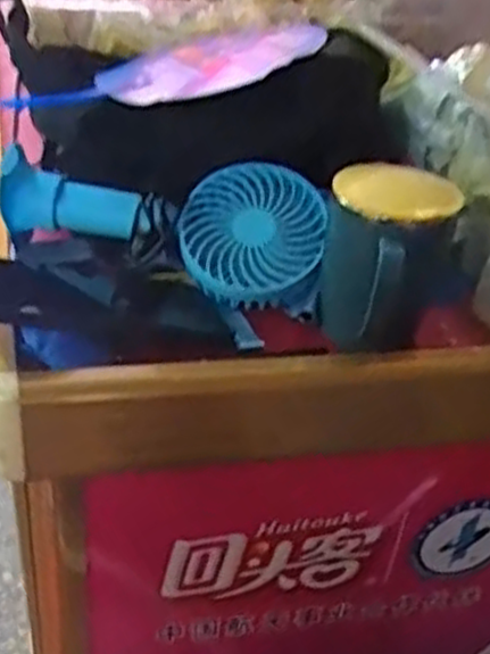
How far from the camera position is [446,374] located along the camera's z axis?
53.4 cm

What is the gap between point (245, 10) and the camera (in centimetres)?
72.7

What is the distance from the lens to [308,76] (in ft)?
1.922

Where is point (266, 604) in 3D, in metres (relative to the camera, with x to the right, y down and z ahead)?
(0.017, 0.214, 0.622)

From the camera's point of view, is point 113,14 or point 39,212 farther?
point 113,14

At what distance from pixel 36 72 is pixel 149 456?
298 mm

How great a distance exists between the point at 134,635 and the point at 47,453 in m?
0.211

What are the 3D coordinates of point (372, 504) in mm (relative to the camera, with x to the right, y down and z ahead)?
(92, 128, 591)

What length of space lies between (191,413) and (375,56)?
318mm

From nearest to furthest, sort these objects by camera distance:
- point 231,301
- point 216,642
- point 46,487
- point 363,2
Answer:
point 46,487 → point 231,301 → point 216,642 → point 363,2

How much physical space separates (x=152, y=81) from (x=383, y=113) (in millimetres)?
191

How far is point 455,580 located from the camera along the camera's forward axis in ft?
2.175

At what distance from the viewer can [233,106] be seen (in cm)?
56.1

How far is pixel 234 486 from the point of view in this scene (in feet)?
1.802

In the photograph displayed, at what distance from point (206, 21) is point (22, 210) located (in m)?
0.245

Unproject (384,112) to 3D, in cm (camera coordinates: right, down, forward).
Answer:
(10.9, -16.5, 68.1)

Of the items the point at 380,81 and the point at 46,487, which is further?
the point at 380,81

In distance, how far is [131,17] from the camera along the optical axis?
27.37 inches

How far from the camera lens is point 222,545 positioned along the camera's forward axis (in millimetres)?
577

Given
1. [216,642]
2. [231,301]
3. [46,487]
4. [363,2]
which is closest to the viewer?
[46,487]

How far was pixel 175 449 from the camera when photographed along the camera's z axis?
513 millimetres

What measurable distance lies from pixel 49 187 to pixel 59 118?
51 millimetres
